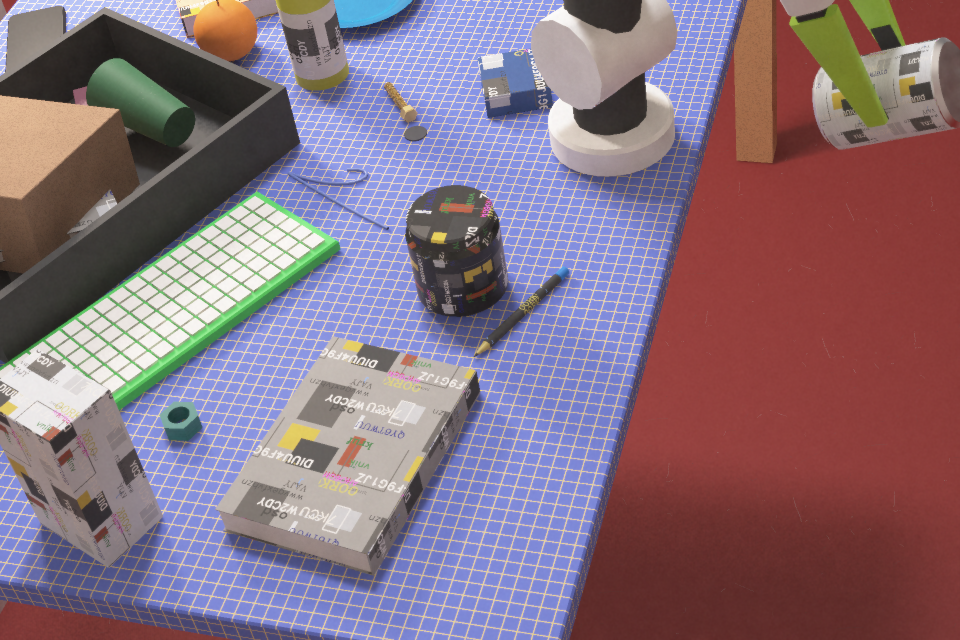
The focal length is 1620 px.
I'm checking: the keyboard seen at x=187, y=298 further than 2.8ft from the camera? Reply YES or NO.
YES
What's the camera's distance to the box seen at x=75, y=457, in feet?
4.2ft
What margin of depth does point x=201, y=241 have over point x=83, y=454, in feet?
1.1ft
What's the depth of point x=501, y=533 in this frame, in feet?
4.4ft
